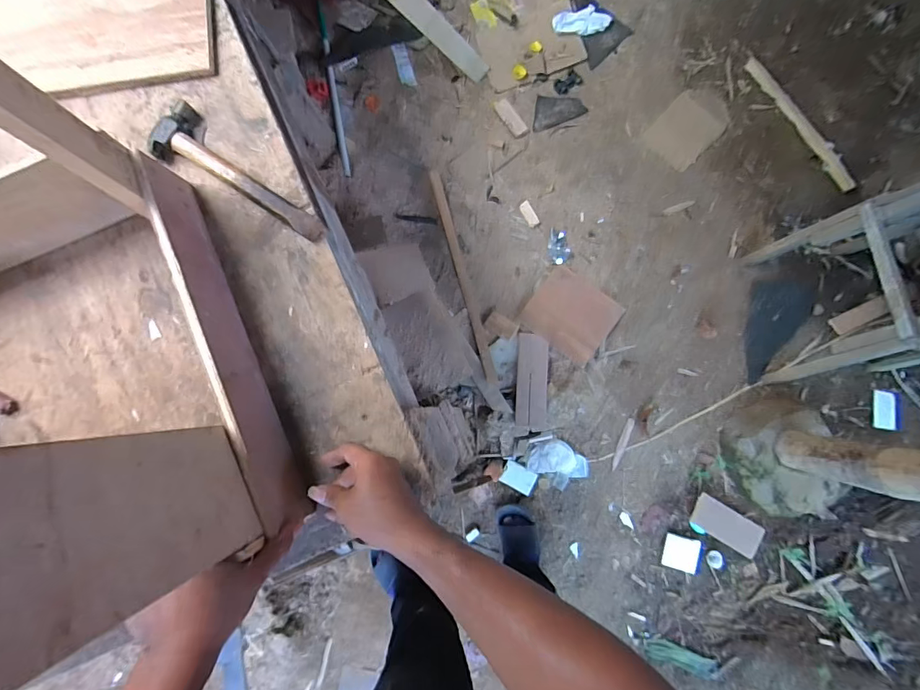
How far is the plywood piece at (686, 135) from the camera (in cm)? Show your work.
Edge pixels: (719, 96), (659, 156)
Real size across the view ≈ 27.2 cm
Apparent size = √((719 - 659)² + (156 - 96)²) = 85 px
Focal length ≈ 420 px
Distance = focal length · real size / apparent size = 420 · 27.2 / 85 = 134.4 cm
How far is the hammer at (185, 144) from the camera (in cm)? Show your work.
Edge pixels: (170, 106), (321, 240)
Real size across the view ≈ 26.0 cm
Apparent size = √((321 - 170)² + (240 - 106)²) = 202 px
Distance = focal length · real size / apparent size = 420 · 26.0 / 202 = 54.1 cm
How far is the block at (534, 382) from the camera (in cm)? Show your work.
Edge pixels: (534, 333), (530, 430)
Real size across the view ≈ 29.3 cm
Apparent size = √((534 - 530)² + (430 - 333)²) = 97 px
Distance = focal length · real size / apparent size = 420 · 29.3 / 97 = 126.9 cm
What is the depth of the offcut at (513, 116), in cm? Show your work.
Edge pixels: (497, 100), (523, 135)
Real size across the view ≈ 14.8 cm
Apparent size = √((523 - 497)² + (135 - 100)²) = 44 px
Distance = focal length · real size / apparent size = 420 · 14.8 / 44 = 141.3 cm
